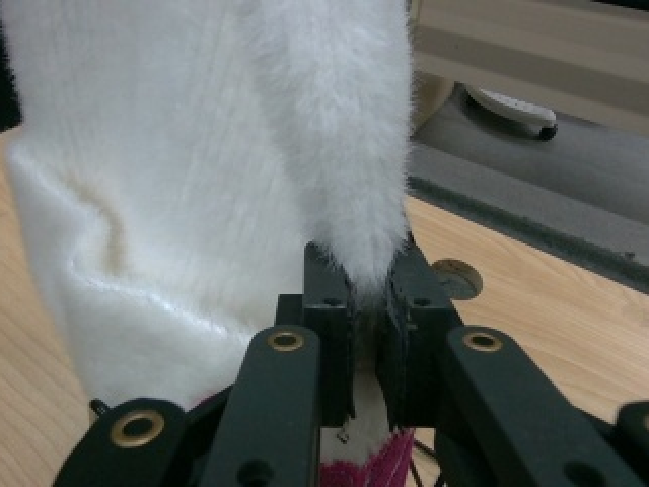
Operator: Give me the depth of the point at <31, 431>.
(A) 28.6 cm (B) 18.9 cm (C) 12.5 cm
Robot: A
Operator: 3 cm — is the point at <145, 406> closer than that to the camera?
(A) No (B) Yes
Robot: A
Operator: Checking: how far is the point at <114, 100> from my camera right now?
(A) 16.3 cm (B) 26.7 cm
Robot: A
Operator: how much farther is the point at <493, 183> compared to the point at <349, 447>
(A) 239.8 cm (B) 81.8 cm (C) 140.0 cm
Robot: C
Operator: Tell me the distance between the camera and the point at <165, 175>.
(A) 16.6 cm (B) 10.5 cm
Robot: A
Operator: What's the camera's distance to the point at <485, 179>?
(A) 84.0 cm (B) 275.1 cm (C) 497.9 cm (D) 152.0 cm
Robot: D
